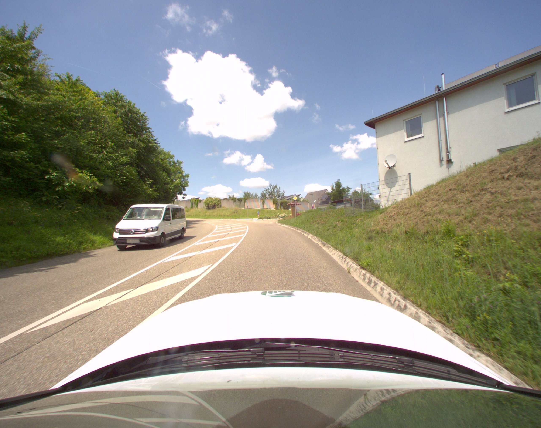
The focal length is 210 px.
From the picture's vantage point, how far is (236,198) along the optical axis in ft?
223

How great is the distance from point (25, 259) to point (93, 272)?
169 inches

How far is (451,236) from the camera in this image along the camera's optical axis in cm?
405

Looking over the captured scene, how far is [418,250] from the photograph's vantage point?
4.37 meters

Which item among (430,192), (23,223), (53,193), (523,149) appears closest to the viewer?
(523,149)

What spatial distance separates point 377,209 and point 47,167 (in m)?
17.6

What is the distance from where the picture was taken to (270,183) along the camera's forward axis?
67.8 metres

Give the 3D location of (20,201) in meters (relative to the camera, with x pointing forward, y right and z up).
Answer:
(10.23, -12.07, 0.58)

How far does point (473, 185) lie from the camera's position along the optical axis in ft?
16.7

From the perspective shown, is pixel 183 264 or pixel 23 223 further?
pixel 23 223

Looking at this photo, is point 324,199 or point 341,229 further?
point 324,199

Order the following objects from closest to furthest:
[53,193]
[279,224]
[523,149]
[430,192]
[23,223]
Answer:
[523,149]
[430,192]
[23,223]
[53,193]
[279,224]

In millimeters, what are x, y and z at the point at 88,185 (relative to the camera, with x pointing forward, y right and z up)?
(11840, -10217, 1582)

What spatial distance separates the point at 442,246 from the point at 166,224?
453 inches

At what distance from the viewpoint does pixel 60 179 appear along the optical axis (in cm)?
1132

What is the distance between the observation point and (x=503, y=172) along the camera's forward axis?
4606mm

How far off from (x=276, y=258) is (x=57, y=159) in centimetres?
1503

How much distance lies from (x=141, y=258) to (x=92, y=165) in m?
9.73

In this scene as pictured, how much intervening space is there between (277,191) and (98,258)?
5893 cm

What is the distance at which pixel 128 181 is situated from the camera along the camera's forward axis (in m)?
16.8

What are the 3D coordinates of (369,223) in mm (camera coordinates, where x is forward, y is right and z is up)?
(8329, 4050, -387)

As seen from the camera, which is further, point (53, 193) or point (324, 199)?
point (324, 199)

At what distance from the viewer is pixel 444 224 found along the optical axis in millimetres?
4244
